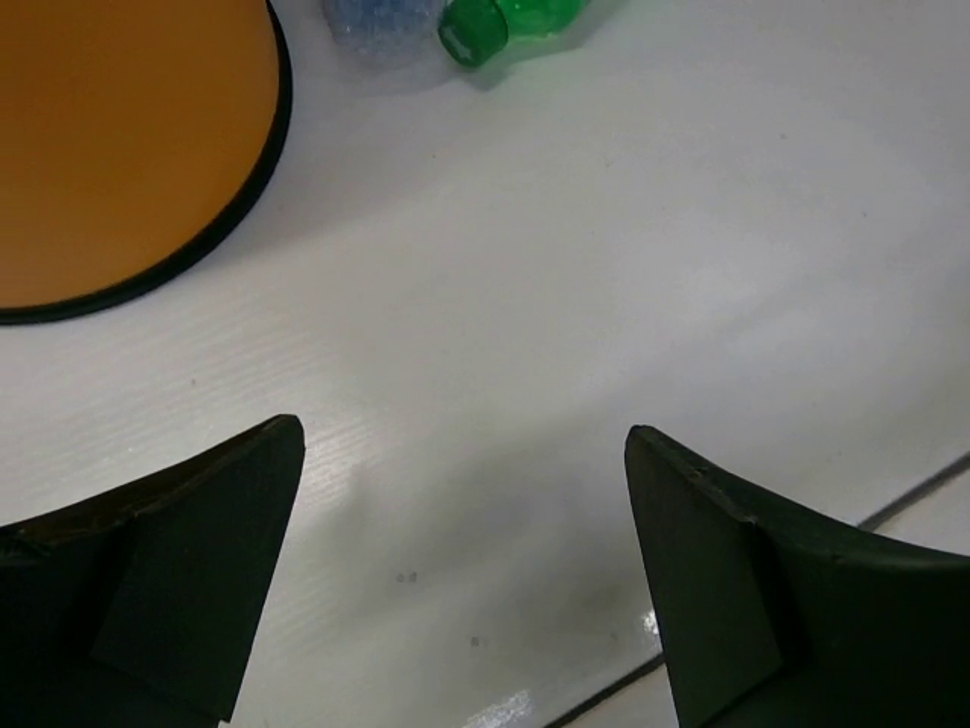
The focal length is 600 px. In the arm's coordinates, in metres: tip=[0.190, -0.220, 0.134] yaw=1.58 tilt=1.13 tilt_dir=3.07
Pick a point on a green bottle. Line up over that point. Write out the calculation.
Green bottle: pixel (476, 29)
Going straight down, the gripper lands at: (425, 470)
Offset right in the picture ~ 0.014 m
Offset up in the picture ~ 0.198 m
Picture right, in the arm's axes = (cos(yaw), sin(yaw)) = (cos(1.58), sin(1.58)) = (-0.009, 1.000)
Picture up, in the arm's axes = (-sin(yaw), cos(yaw)) = (-1.000, -0.009)
Move = offset right * picture right + offset up * picture up = 0.014 * (-0.009, 1.000) + 0.198 * (-1.000, -0.009) = (-0.198, 0.012) m
Goal = tip + move = (0.190, -0.220) + (-0.198, 0.012) = (-0.008, -0.208) m
Distance to move = sqrt((-0.198)**2 + 0.012**2) = 0.198 m
Lined up to begin with (within 0.02 m)? 0.198 >= 0.02, so no
